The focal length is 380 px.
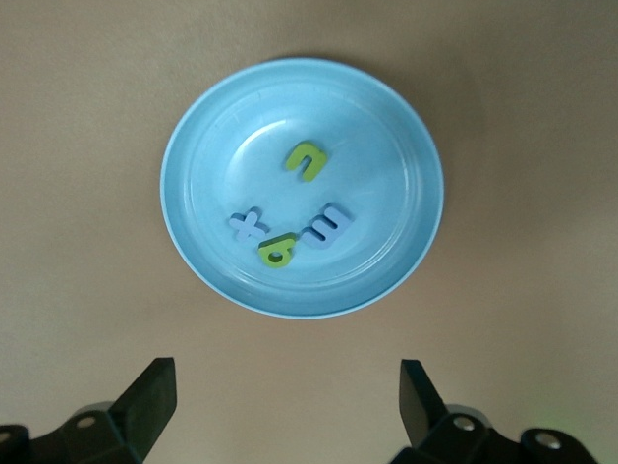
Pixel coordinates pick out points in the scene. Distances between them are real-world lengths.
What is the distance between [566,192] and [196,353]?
35.7cm

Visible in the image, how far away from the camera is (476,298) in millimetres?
340

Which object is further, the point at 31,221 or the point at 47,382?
the point at 47,382

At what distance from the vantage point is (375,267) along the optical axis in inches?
12.22

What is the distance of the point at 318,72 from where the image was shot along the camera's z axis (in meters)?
0.234

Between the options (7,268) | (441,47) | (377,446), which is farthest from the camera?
(377,446)

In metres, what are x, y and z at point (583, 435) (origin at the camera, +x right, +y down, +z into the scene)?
(0.318, 0.236, 0.433)

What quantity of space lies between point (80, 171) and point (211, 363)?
0.711ft

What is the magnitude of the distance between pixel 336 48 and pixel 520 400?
1.314 ft

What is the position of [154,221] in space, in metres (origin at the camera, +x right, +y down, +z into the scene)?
(-0.125, -0.008, 0.309)

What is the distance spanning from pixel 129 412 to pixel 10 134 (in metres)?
0.262

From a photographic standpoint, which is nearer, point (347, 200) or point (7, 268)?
point (347, 200)

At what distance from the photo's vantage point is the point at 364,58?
249 millimetres

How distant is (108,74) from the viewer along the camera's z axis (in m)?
0.256

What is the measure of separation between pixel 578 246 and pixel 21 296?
0.493 m

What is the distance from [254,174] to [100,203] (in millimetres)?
128

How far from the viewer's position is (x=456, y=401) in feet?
1.335

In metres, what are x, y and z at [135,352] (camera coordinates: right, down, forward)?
(-0.175, 0.121, 0.380)

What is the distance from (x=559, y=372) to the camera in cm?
38.3

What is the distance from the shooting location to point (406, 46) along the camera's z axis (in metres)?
0.245

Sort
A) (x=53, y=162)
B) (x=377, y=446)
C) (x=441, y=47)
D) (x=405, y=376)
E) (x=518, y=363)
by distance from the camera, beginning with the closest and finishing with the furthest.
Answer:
(x=405, y=376) < (x=441, y=47) < (x=53, y=162) < (x=518, y=363) < (x=377, y=446)

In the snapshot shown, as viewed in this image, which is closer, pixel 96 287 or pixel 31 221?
pixel 31 221

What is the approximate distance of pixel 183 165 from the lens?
271mm
